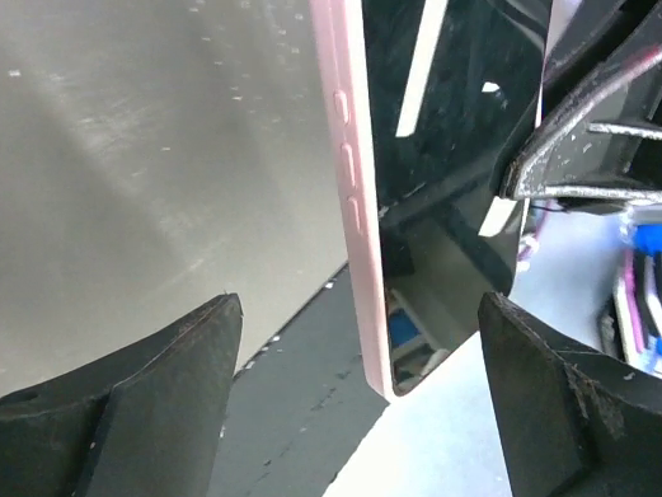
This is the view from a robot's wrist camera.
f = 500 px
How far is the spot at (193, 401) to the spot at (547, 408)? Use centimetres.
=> About 7.4 cm apart.
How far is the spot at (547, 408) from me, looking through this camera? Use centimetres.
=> Approximately 9.3 cm.
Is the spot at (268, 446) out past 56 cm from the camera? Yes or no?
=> No.
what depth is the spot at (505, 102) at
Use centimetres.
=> The depth is 13.6 cm.
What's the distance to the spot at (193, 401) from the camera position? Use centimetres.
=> It's roughly 11.1 cm from the lens.
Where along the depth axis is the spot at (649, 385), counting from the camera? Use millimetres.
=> Looks like 77 mm.
